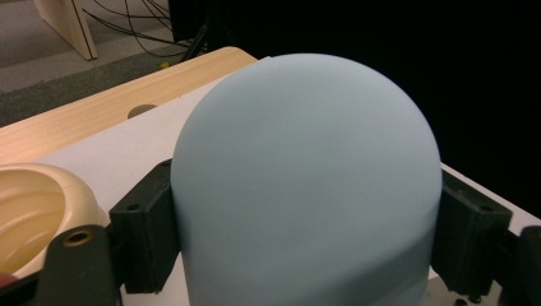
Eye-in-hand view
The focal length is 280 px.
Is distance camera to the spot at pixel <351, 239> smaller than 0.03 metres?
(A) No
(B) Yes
(A)
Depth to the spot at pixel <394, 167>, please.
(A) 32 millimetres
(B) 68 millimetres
(B)
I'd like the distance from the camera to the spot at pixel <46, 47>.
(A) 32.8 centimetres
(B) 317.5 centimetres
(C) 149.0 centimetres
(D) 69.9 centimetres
(C)
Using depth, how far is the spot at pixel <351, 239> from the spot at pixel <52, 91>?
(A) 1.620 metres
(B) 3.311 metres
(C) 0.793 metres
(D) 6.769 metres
(A)
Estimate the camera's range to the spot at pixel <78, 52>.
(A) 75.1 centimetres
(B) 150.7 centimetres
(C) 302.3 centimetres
(B)
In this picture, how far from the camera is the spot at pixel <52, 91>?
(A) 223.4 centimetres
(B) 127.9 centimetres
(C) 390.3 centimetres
(B)
